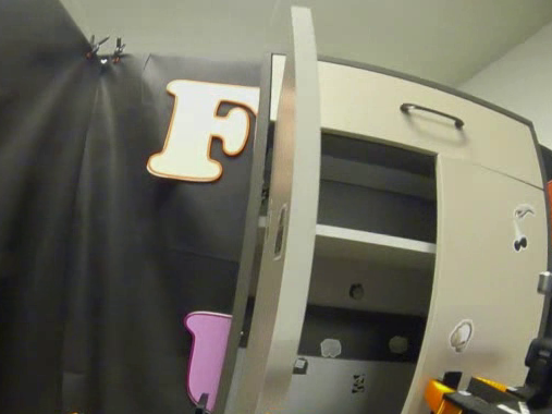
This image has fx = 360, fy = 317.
### between the surface at <304, 240> and the surface at <198, 173> which is further from camera
Format: JSON
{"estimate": "surface at <198, 173>"}

### In three-dimensional space, how far apart are the surface at <64, 282> and the surface at <304, 240>? (in cm) Round it. Format: JSON
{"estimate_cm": 63}

### Ranking the surface at <399, 35> and the surface at <33, 179> by distance from the camera, which comes out farther? Format: JSON
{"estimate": "surface at <399, 35>"}

### Report the depth value at the surface at <64, 282>. (in cm) Round it. Format: JSON
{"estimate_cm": 61}

### what is distance between the surface at <125, 279> and the surface at <33, 179>
(in cm) Round it. Format: JSON
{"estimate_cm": 32}

### Report the depth value at the surface at <125, 279>. (in cm) Round it. Format: JSON
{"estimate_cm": 69}

### I want to know how far the surface at <198, 173> is from the surface at <134, 247>. (in cm) Round it. Format: JSON
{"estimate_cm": 24}

### If I'm looking through this camera, how far away is the surface at <134, 247>? (in cm) Round it. Format: JSON
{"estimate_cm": 71}

